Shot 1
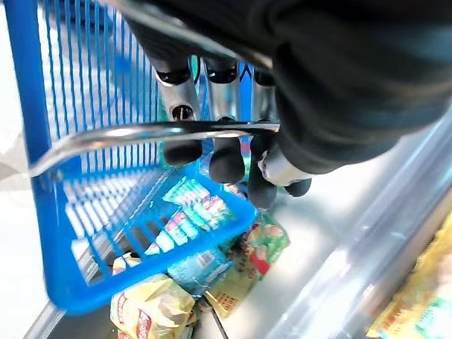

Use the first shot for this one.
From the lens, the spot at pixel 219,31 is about 2.6 in away.
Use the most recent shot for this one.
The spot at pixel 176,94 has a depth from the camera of 4.7 in.
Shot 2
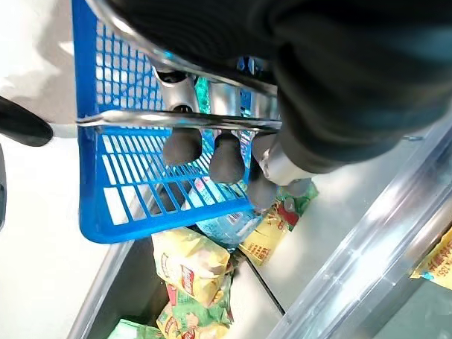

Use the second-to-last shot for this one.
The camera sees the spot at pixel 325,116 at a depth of 2.4 in.
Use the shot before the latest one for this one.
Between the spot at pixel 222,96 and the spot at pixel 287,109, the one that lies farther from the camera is the spot at pixel 222,96.
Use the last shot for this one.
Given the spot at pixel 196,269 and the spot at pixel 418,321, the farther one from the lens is the spot at pixel 196,269.
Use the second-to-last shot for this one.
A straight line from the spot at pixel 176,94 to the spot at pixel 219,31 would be 2.3 in long.
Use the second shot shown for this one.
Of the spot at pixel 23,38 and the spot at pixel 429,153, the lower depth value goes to the spot at pixel 429,153.
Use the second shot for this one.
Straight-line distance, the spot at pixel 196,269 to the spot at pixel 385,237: 16.2 in.
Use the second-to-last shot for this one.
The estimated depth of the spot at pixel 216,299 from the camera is 21.7 in.
